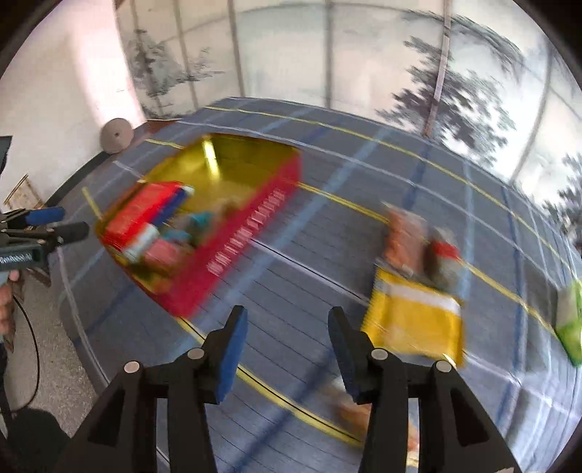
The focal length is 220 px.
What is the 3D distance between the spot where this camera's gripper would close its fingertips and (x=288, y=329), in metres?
0.058

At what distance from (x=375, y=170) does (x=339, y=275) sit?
8.05 inches

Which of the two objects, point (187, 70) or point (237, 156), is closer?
point (237, 156)

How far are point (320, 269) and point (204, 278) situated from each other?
0.355 ft

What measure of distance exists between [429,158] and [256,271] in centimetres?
39.8

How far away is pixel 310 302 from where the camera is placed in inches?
7.63

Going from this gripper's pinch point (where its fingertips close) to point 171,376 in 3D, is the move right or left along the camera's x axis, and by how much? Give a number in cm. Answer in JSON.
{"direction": "left", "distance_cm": 4.2}

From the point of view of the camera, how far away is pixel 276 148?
0.917 feet

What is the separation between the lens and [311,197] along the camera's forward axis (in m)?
0.277

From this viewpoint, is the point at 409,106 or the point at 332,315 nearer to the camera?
the point at 332,315

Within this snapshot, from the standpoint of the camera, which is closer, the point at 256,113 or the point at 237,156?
the point at 237,156

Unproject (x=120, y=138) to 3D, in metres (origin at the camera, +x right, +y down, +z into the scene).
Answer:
(-2.064, -1.411, 1.928)

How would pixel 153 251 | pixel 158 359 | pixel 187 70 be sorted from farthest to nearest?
pixel 187 70 → pixel 153 251 → pixel 158 359

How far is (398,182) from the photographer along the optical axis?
29.6cm

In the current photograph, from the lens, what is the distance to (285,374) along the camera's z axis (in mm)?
157

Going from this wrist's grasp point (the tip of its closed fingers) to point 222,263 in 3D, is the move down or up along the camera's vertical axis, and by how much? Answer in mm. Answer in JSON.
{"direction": "up", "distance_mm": 26}

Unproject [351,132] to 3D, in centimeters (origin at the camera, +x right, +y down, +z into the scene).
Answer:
(13.3, -24.4, 40.0)

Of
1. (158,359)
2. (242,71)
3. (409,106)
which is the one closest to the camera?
(158,359)

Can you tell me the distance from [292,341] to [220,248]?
0.328 feet

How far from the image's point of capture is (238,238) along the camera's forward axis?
20.9 centimetres

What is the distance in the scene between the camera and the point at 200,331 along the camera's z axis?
180mm

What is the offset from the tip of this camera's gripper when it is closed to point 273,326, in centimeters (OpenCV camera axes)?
(-1.2, 2.7, 5.3)

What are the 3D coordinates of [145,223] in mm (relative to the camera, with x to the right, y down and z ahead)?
(-153, -31, 207)

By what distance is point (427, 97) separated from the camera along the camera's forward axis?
59.0 cm

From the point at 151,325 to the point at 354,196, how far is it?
0.280 m

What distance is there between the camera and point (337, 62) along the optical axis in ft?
2.314

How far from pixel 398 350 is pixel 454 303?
0.238ft
